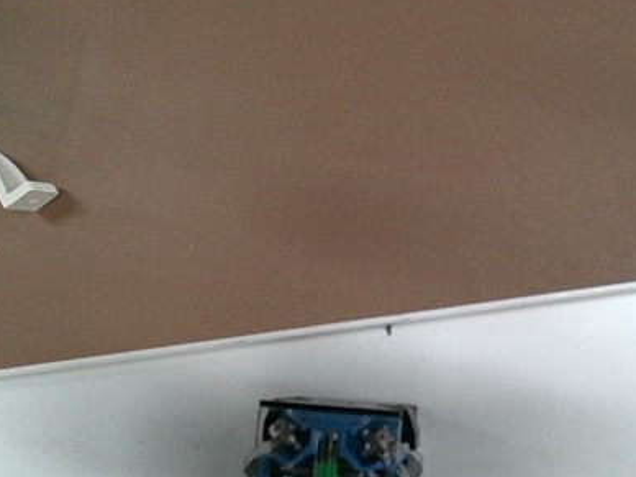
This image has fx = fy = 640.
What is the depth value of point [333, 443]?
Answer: approximately 14.2 cm
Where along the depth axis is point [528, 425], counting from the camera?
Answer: approximately 16.1 cm
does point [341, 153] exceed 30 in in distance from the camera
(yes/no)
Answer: no
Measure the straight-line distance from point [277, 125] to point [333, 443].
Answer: approximately 29.5 cm
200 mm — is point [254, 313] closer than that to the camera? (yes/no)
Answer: no
